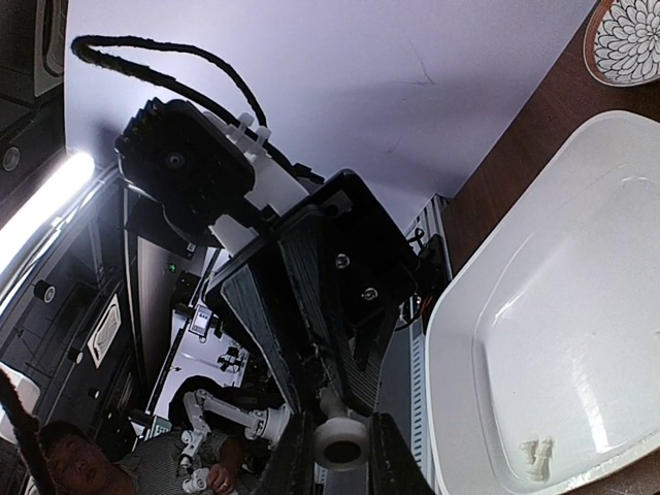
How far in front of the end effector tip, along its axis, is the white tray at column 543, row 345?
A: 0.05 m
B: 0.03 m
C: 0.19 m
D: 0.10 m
C: 0.19 m
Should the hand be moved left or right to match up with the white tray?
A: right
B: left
A: right
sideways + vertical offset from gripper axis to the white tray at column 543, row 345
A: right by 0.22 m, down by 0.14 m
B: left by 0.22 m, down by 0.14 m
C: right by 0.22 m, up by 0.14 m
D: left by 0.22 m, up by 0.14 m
A: right by 0.22 m, down by 0.14 m
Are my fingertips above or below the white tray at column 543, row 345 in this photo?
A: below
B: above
A: below
